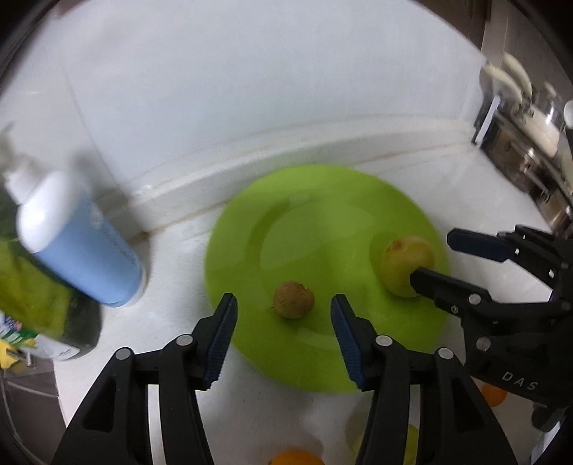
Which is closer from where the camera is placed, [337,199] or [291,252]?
[291,252]

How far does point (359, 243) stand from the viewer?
0.198 meters

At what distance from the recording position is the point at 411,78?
19.7 centimetres

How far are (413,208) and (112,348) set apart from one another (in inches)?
13.09

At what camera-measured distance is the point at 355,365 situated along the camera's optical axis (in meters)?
0.074

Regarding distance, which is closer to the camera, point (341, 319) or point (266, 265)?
point (341, 319)

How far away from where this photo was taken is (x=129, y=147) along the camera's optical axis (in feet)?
0.468

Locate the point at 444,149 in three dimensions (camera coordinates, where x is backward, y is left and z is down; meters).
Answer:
(-0.328, -0.325, -0.191)

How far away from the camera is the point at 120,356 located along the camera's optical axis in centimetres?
6.0

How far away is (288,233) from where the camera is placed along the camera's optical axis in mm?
202

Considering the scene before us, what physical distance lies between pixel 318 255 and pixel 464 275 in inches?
6.82

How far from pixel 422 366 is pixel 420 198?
245 millimetres

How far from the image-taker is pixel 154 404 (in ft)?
0.390

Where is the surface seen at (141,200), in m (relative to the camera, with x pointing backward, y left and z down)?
(-0.179, 0.138, -0.042)

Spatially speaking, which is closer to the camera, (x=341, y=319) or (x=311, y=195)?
(x=341, y=319)

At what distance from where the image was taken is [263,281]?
174 millimetres

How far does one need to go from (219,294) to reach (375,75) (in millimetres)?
281

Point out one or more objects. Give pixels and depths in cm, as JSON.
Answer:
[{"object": "green plate", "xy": [322, 200], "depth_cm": 22.4}, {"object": "small brown fruit", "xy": [294, 299], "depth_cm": 14.5}]
